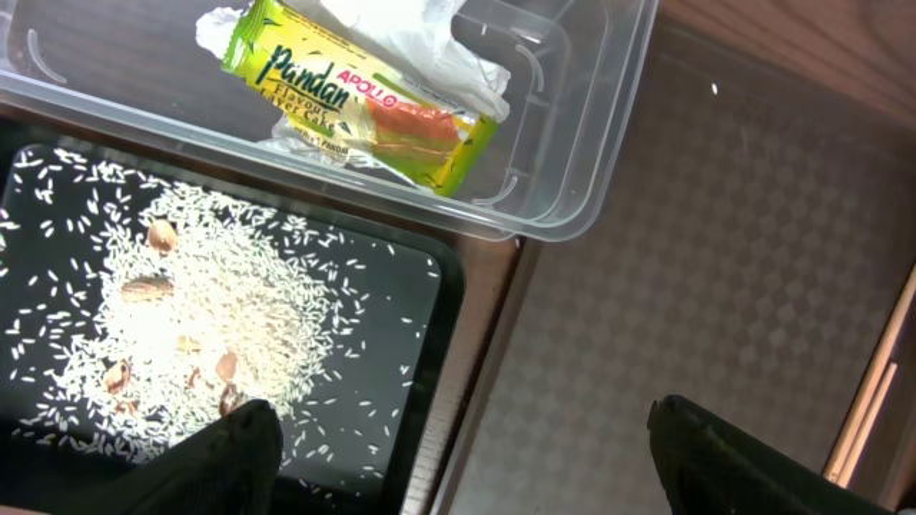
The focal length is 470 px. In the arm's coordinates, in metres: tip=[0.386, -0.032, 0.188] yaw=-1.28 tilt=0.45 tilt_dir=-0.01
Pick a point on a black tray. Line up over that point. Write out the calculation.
Black tray: pixel (415, 293)
Where the gripper would land: (415, 304)
Error right in the picture ≈ 0.000 m
Error up in the picture ≈ 0.006 m
Picture right, in the arm's axes = (cos(yaw), sin(yaw)) = (cos(-1.28), sin(-1.28)) = (0.287, -0.958)
Picture up, in the arm's axes = (-sin(yaw), cos(yaw)) = (0.958, 0.287)
Move = error right × picture right + error up × picture up = 0.000 × (0.287, -0.958) + 0.006 × (0.958, 0.287) = (0.006, 0.002) m
Target = tip + move = (0.386, -0.032) + (0.006, 0.002) = (0.392, -0.030) m
Length of the move = √(0.006² + 0.002²) = 0.006 m
Lined up already (within 0.02 m)? 0.006 < 0.02, so yes
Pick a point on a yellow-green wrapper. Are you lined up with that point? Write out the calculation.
Yellow-green wrapper: pixel (358, 108)
Where the gripper would land: (415, 304)
Error right in the picture ≈ -0.033 m
Error up in the picture ≈ 0.109 m
Picture right, in the arm's axes = (cos(yaw), sin(yaw)) = (cos(-1.28), sin(-1.28)) = (0.287, -0.958)
Picture up, in the arm's axes = (-sin(yaw), cos(yaw)) = (0.958, 0.287)
Move = error right × picture right + error up × picture up = -0.033 × (0.287, -0.958) + 0.109 × (0.958, 0.287) = (0.095, 0.063) m
Target = tip + move = (0.386, -0.032) + (0.095, 0.063) = (0.481, 0.031) m
Length of the move = √(0.095² + 0.063²) = 0.114 m
Lined up (within 0.02 m)? 0.114 ≥ 0.02, so no
